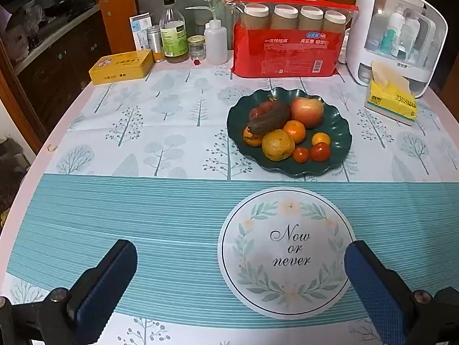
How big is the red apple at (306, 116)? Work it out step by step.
True size ≈ 5.7 cm
Endpoints: (306, 98), (306, 128)
Apparent size = 128 - 98 = 30 px
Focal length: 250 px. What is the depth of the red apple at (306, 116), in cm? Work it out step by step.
Distance = focal length · true size / apparent size = 250 · 5.7 / 30 = 47.5 cm
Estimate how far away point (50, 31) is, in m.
1.067
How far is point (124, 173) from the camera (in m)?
0.416
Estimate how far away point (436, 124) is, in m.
0.514
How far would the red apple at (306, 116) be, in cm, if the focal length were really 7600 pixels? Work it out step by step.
Distance = focal length · true size / apparent size = 7600 · 5.7 / 30 = 1444.0 cm
